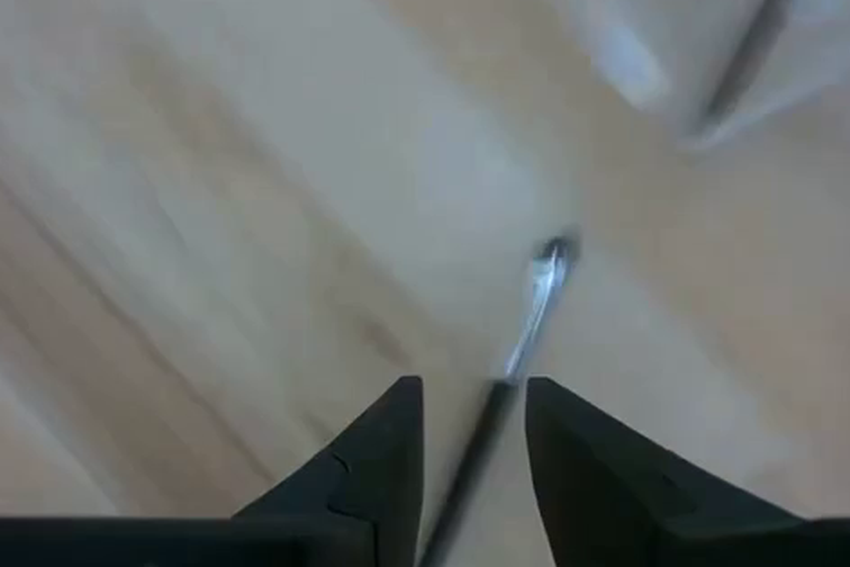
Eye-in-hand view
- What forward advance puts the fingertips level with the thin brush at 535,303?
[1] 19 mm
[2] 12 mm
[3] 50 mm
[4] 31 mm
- 4
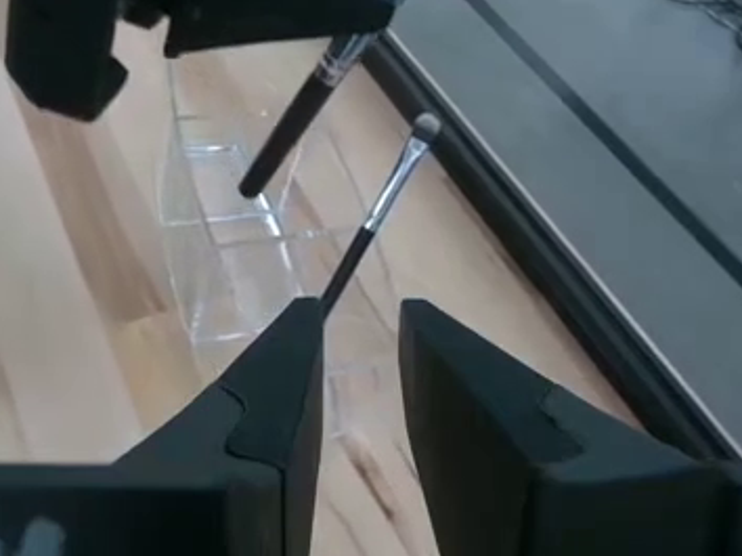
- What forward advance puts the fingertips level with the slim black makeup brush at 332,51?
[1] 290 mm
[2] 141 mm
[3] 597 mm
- 2
